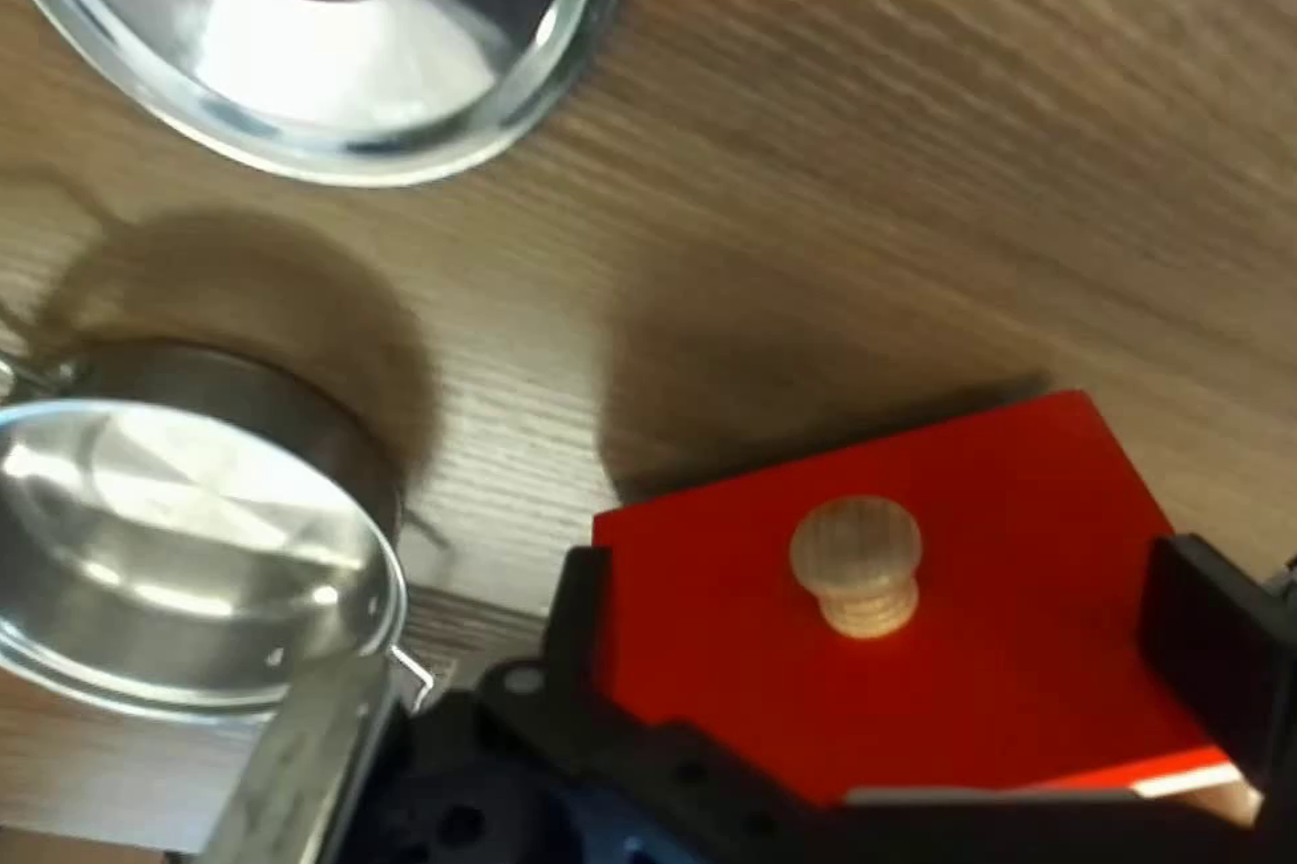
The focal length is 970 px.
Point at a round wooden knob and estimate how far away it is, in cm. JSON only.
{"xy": [855, 557], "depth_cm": 17.7}
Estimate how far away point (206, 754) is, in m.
0.305
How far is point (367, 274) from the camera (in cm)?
19.6
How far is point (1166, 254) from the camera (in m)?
0.203
